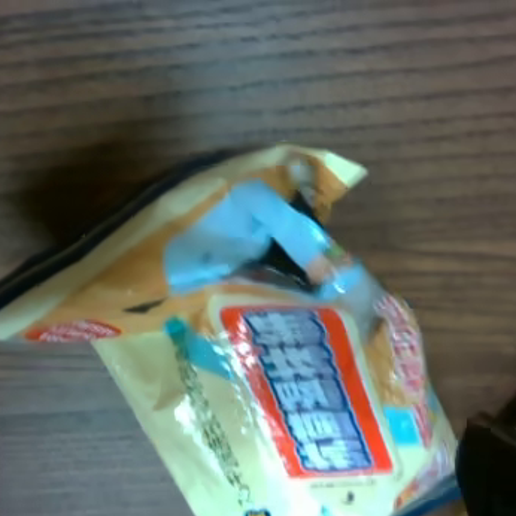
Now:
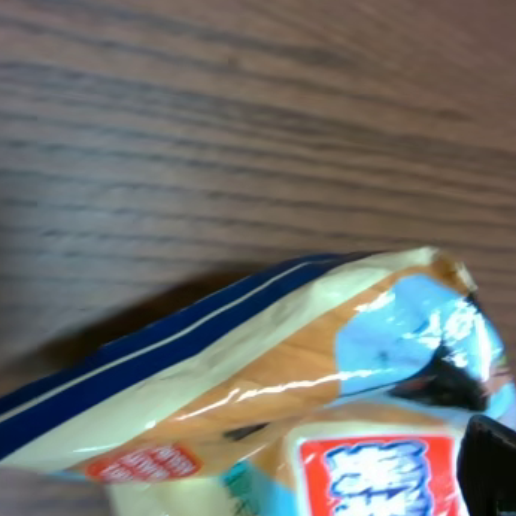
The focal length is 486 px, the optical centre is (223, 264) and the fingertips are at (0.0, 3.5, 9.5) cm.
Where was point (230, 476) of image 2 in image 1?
[174, 331]
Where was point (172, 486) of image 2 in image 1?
[128, 339]
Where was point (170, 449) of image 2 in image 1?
[85, 322]
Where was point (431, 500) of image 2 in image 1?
[332, 353]
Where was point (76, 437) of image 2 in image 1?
[3, 322]
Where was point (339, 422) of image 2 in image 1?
[238, 295]
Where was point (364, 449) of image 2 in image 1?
[270, 314]
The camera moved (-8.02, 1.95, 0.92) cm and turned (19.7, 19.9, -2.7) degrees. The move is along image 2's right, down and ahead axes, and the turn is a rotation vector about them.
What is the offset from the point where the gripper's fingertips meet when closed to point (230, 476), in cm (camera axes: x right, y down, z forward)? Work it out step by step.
Match in image 1: (174, 331)
Lens distortion: small
Without the rotation = (174, 331) rotated by (-19.7, -19.9, 2.7) degrees = (-40, 531)
Disparity in x = -40 - 230 = -270 px
Pixels from centre = -40 - 223 = -263 px
Depth = (focal length * move right - pixels from centre * move ahead) / disparity = (486 * (-8.02) - (-263) * 0.92) / (-270) = (-3897.72 - (-241.96)) / (-270) = -3655.76 / (-270) = 13.5 cm
Right of the camera = (x - centre x) * depth / focal length = (230 - 223) * 13.5 / 486 = 0.2 cm
Down from the camera = (y - centre y) * depth / focal length = (476 - 264) * 13.5 / 486 = 5.9 cm
Offset = (right, down, depth) - fingertips = (0.2, 5.9, 13.5) - (0.0, 3.5, 9.5) = (0.2, 2.4, 4.0) cm
Between the fingers? no
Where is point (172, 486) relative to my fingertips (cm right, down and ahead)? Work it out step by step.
Match in image 1: (128, 339)
Lens distortion: small
Without the rotation = (128, 339) rotated by (-19.7, -19.9, 2.7) degrees = (-108, 547)
Disparity in x = -108 - 172 = -280 px
Pixels from centre = -108 - 223 = -331 px
Depth = (focal length * move right - pixels from centre * move ahead) / disparity = (486 * (-8.02) - (-331) * 0.92) / (-280) = (-3897.72 - (-304.52)) / (-280) = -3593.2 / (-280) = 12.8 cm
Right of the camera = (x - centre x) * depth / focal length = (172 - 223) * 12.8 / 486 = -1.3 cm
Down from the camera = (y - centre y) * depth / focal length = (486 - 264) * 12.8 / 486 = 5.8 cm
Offset = (right, down, depth) - fingertips = (-1.3, 5.8, 12.8) - (0.0, 3.5, 9.5) = (-1.3, 2.3, 3.3) cm
Between the fingers? no
